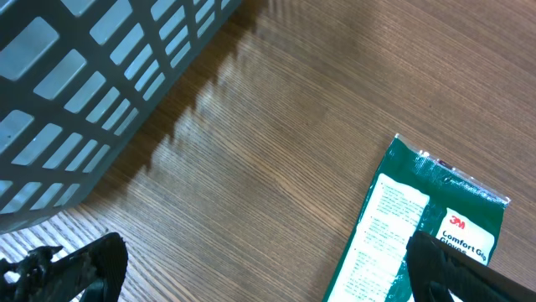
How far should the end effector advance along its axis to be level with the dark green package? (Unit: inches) 6
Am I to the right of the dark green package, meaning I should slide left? no
